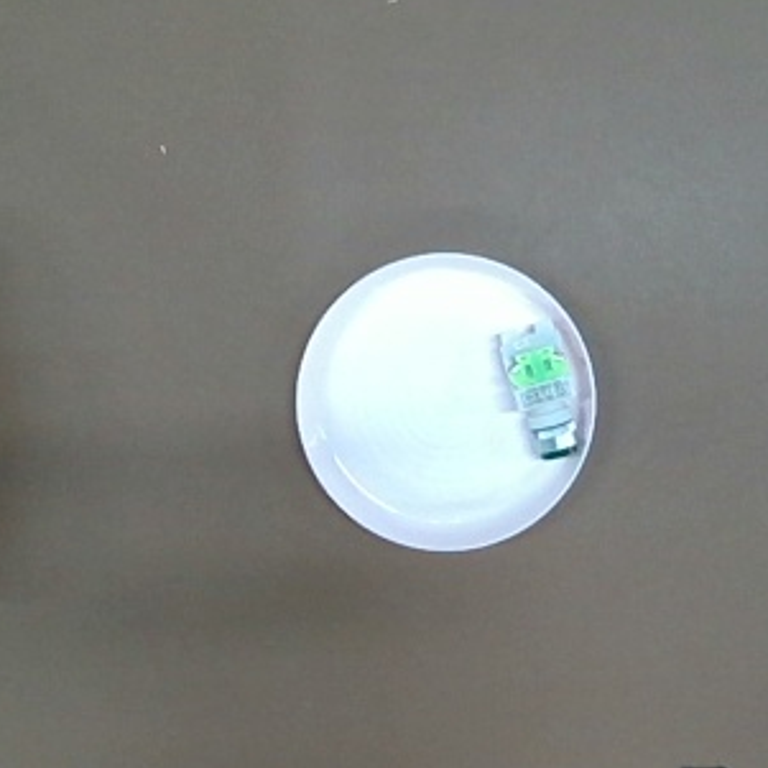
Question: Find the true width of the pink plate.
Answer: 184 millimeters

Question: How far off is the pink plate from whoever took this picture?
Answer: 619 millimeters

